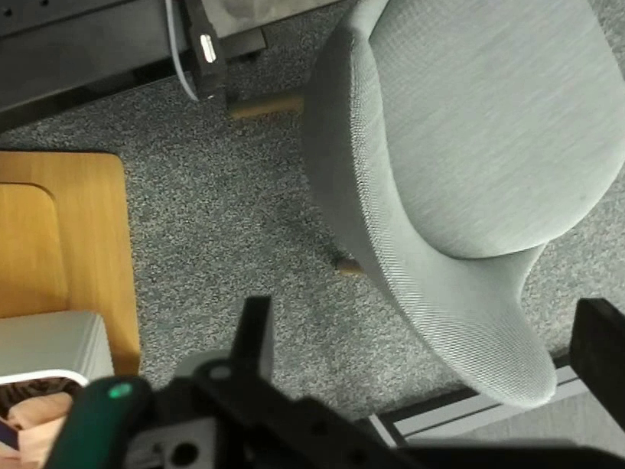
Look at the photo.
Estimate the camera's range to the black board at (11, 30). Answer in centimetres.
about 39.9cm
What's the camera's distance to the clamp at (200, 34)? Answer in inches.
about 15.5in
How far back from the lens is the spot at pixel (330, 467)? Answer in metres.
about 0.082m
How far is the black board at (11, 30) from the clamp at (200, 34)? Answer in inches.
about 5.3in
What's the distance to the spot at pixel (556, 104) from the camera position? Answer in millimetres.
about 825mm
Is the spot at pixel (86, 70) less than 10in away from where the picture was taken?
no
